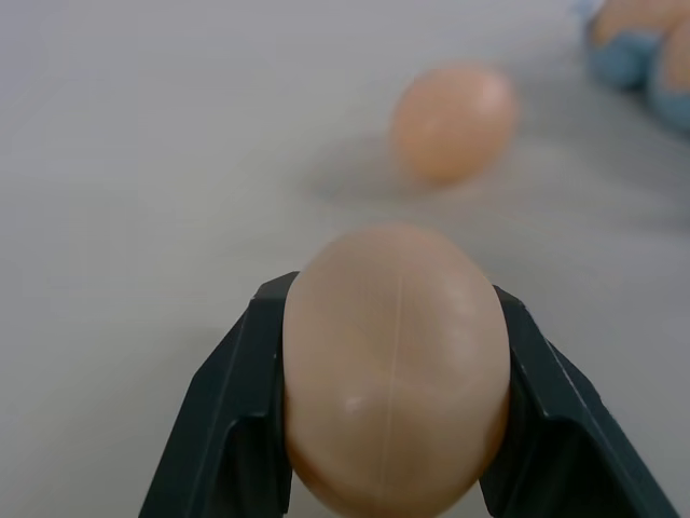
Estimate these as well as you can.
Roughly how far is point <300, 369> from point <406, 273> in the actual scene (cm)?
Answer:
2.2 cm
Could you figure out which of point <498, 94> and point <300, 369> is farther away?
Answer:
Point <498, 94>
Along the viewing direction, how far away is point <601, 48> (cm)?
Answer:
20.1 cm
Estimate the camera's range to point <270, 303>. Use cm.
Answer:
7.4 cm
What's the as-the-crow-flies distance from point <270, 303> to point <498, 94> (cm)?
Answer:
11.7 cm
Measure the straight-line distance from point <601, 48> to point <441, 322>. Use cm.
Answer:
21.0 cm
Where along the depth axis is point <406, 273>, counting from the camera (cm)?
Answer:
6.8 cm
